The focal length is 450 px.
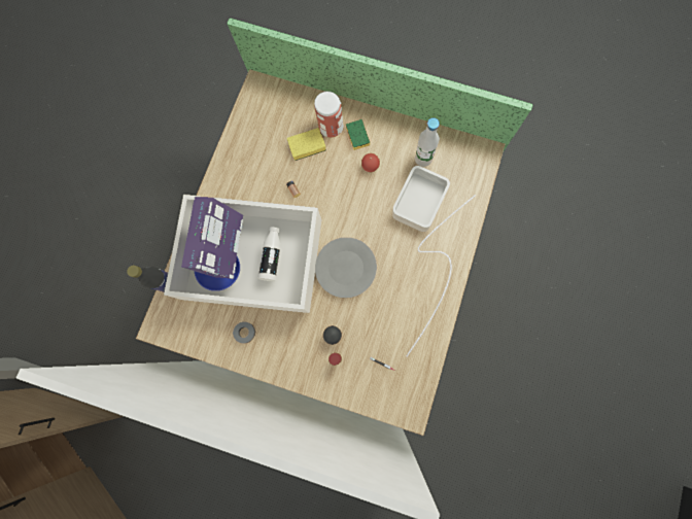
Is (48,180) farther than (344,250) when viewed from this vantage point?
Yes

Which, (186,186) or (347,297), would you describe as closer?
(347,297)

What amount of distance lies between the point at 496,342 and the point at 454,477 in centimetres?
61.8

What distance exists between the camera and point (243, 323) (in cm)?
137.5

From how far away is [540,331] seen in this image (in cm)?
204.1

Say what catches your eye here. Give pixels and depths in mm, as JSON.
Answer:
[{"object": "plate", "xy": [345, 267], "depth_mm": 1409}, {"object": "box", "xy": [212, 238], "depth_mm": 1227}, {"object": "sponge", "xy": [306, 144], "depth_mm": 1470}, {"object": "jar", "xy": [329, 114], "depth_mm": 1364}]

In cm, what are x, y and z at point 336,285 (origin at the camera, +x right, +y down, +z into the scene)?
(-2.8, 8.1, 139.4)

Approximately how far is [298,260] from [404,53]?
1.523 m

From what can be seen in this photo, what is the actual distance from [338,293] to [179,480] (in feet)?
4.154

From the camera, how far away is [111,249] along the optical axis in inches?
87.89

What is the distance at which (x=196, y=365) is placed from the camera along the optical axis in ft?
6.083

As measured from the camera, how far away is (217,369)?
1933mm

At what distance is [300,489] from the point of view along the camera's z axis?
1.962 m

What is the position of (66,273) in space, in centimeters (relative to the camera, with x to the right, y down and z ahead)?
(-133.0, 6.6, 222.0)

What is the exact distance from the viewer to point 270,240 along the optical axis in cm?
138.8

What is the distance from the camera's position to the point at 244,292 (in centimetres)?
141.1

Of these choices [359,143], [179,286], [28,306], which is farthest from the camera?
[28,306]

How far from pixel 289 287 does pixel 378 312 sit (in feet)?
0.936
